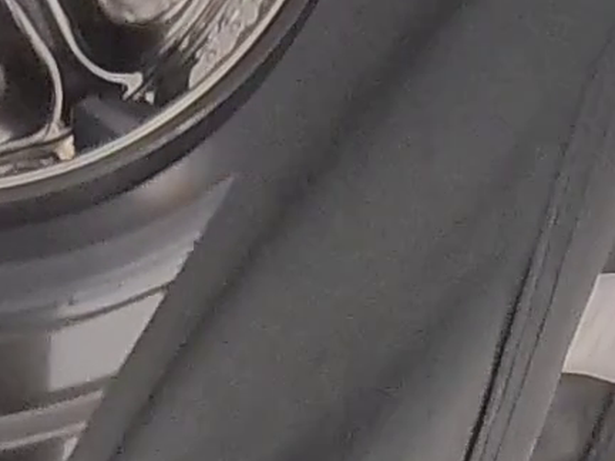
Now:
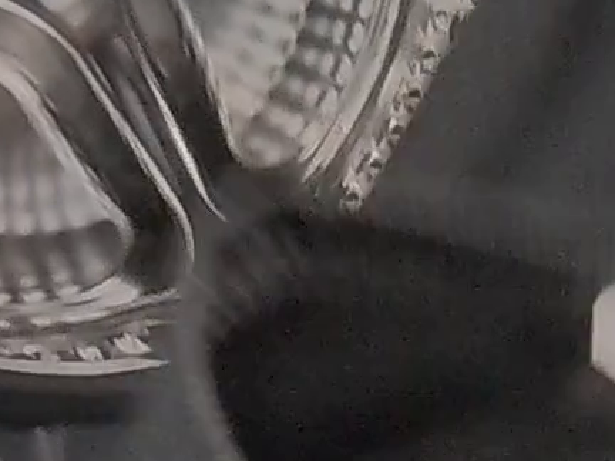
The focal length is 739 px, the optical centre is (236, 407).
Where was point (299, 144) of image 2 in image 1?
[170, 0]
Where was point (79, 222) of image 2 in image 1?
out of view
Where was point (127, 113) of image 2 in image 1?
out of view
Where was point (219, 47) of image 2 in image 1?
out of view
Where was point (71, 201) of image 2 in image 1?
out of view
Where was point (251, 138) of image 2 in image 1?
out of view
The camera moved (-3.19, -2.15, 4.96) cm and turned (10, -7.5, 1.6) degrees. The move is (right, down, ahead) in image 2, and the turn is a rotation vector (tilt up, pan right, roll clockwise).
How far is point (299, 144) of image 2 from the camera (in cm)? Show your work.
Same point in image 1: (170, 0)
Lens distortion: too large to triangulate
Estimated depth ≈ 51.8 cm
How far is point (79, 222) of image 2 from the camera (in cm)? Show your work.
Same point in image 1: out of view, so can't triangulate
Estimated depth ≈ 47.6 cm
